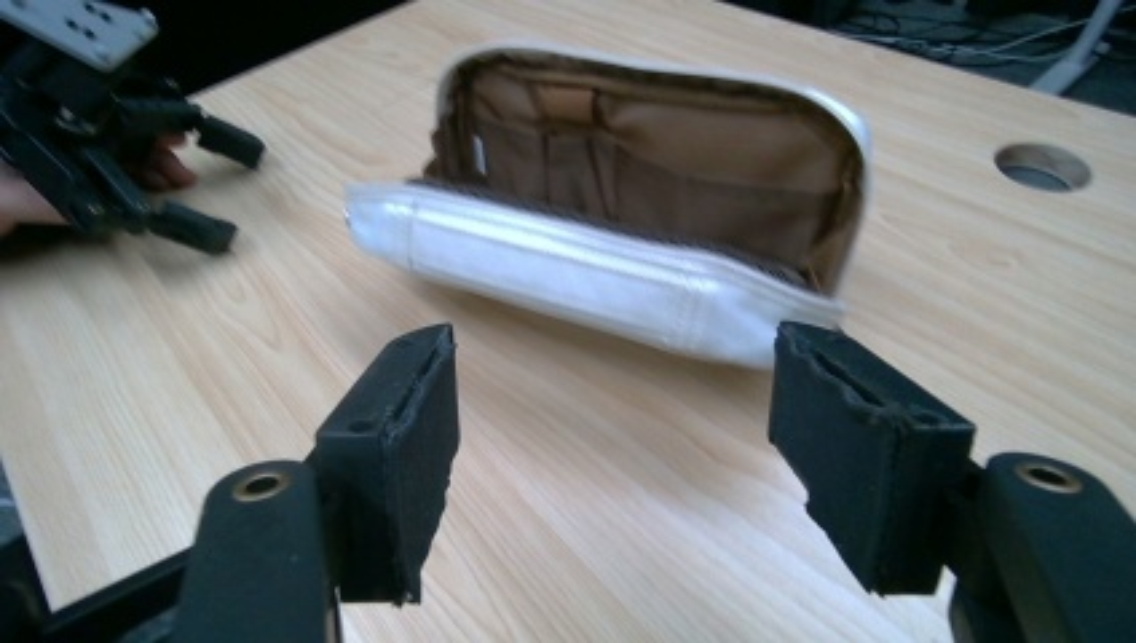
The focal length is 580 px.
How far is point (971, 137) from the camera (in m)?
0.373
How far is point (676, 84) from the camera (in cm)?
25.2
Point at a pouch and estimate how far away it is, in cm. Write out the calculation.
Position in the image: (636, 194)
Opposite edges: (436, 154), (852, 244)
Apparent span = sqrt((852 - 436)**2 + (244 - 154)**2) = 426 px
Actual span ~ 21.3 cm
Distance = focal length * actual span / apparent span = 580 * 21.3 / 426 = 29.0 cm
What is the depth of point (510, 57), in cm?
27.5
